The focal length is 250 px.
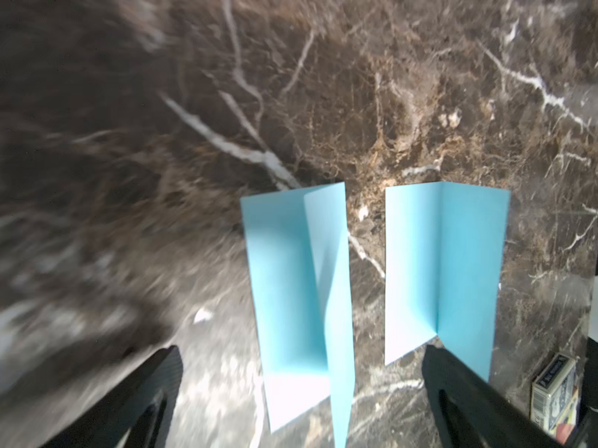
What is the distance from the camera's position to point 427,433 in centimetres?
22.2

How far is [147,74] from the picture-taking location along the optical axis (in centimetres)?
9.3

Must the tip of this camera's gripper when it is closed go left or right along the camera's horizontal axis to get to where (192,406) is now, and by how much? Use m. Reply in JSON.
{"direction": "left", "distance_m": 0.050}

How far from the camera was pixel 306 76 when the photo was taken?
124mm

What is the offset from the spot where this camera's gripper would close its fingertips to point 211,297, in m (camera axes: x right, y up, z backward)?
(-0.041, 0.017, -0.019)

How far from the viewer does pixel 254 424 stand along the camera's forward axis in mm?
134

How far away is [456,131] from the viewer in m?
0.192

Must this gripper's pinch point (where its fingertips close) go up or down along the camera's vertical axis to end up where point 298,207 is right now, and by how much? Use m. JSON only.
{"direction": "up", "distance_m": 0.056}

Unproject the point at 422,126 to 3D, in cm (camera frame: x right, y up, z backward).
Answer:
(8.6, 6.4, -17.1)

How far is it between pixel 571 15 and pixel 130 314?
1.587 ft

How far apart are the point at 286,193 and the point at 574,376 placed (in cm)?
52.1

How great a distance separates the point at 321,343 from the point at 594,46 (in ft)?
1.648

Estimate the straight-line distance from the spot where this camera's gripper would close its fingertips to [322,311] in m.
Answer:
0.051

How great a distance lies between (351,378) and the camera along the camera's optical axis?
0.165m

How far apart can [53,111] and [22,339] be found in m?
0.072

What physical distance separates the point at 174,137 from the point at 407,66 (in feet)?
0.481

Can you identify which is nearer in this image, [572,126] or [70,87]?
[70,87]

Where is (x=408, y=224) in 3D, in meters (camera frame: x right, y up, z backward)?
(0.077, 0.000, -0.175)

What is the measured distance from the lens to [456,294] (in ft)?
0.588

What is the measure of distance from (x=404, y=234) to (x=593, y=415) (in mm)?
763

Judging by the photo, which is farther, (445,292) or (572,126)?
(572,126)

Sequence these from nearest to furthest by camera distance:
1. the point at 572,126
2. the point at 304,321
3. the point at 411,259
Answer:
1. the point at 304,321
2. the point at 411,259
3. the point at 572,126

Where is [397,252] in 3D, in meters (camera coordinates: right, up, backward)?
(0.069, -0.019, -0.174)

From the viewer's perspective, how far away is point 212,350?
11.8cm

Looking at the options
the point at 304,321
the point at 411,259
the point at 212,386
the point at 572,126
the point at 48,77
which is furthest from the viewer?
the point at 572,126

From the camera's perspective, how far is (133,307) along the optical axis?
10.1 centimetres

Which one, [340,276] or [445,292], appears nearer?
[340,276]
